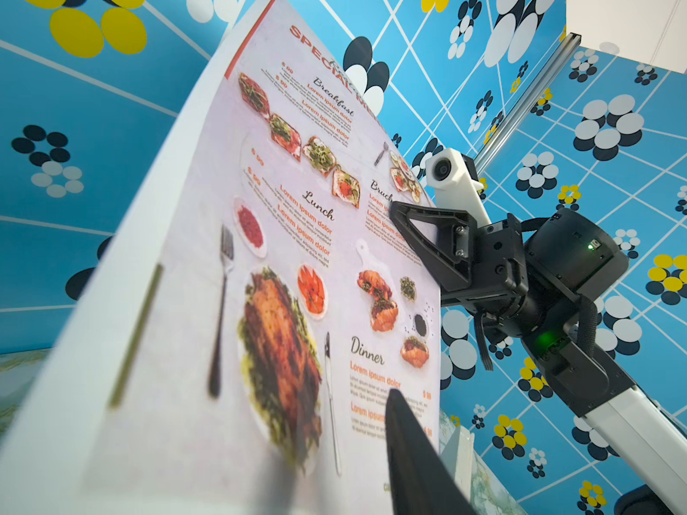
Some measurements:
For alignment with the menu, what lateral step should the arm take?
0.018m left
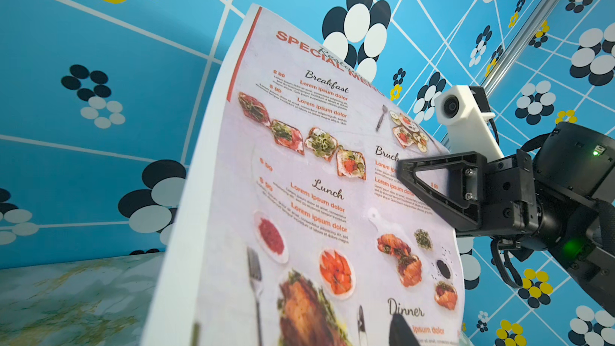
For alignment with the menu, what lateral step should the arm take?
0.006m right
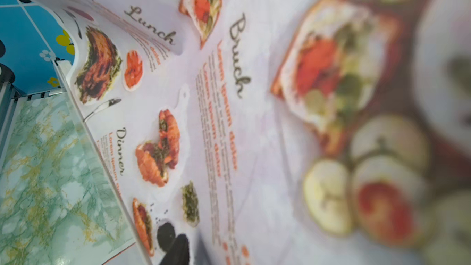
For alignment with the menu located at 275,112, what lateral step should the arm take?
0.014m right
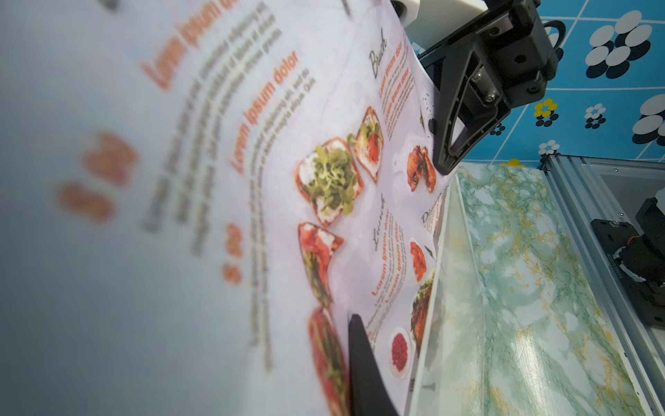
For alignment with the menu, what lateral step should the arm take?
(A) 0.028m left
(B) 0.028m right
(A)
